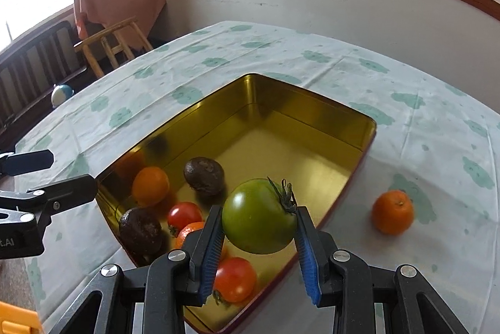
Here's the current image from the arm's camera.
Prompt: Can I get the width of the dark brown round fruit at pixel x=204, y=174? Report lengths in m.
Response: About 0.037 metres.

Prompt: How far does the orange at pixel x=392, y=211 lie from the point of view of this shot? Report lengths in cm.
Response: Close to 16.1 centimetres.

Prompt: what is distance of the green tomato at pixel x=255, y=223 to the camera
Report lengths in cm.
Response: Maybe 9.6 centimetres.

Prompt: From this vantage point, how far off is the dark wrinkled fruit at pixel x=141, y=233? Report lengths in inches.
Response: About 6.1 inches.

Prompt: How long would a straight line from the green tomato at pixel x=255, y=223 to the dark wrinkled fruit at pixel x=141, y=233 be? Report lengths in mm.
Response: It comes to 113 millimetres.

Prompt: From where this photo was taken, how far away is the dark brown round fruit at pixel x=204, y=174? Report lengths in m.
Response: 0.202 metres.

